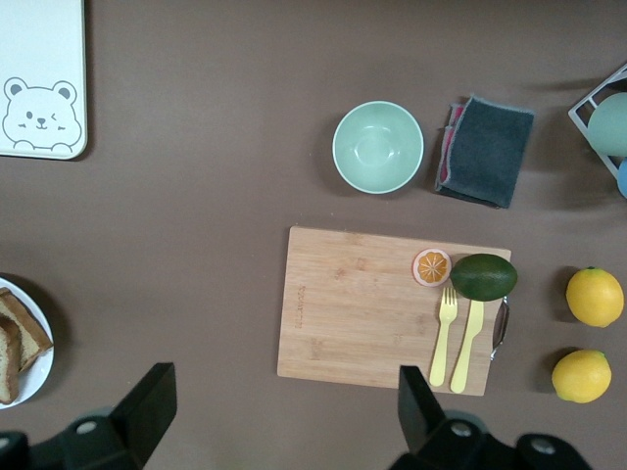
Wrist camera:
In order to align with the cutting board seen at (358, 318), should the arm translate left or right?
right

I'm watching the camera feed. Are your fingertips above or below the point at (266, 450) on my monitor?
above

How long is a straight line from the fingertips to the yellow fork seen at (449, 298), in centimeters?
roughly 44.9 cm

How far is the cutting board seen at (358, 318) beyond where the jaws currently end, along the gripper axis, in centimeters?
roughly 40.2 cm

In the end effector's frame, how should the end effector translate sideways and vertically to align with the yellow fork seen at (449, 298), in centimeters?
21.2 cm right / 7.7 cm down

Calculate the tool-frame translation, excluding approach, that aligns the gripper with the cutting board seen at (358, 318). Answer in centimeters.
7.9 cm right / 11.3 cm down

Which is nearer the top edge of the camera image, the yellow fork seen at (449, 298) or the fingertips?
the yellow fork seen at (449, 298)

